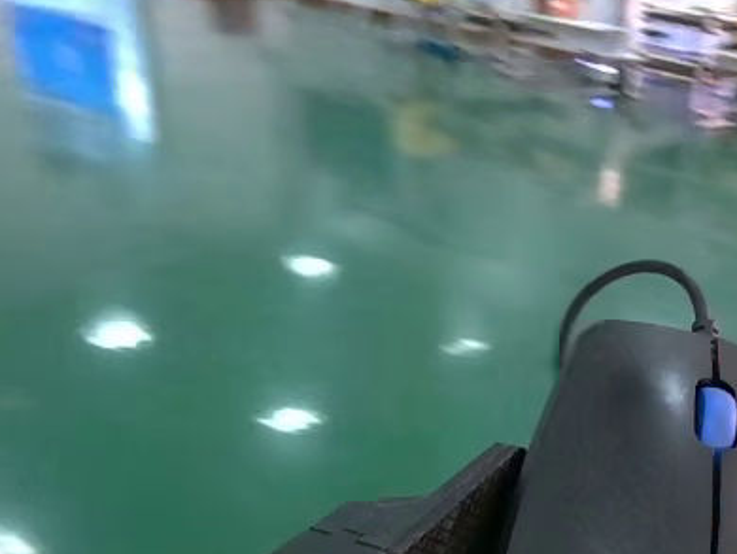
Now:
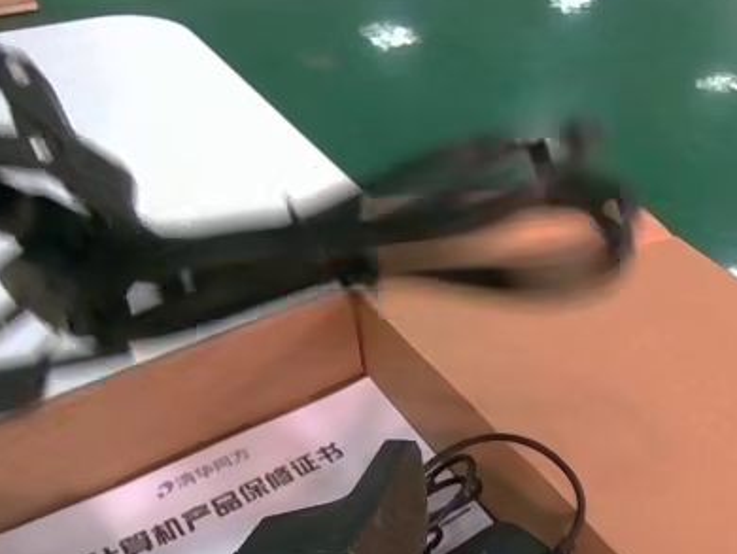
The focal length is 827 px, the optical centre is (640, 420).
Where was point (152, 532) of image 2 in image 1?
out of view
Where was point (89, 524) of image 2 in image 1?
out of view
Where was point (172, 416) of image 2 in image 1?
out of view
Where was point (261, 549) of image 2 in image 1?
on the gripper
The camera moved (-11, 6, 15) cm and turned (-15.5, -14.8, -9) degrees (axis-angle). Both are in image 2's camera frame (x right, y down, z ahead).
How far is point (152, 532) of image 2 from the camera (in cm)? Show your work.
Same point in image 1: out of view, so can't triangulate
Estimated depth ≈ 31.5 cm
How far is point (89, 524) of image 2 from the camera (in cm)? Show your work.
Same point in image 1: out of view, so can't triangulate
Estimated depth ≈ 31.2 cm
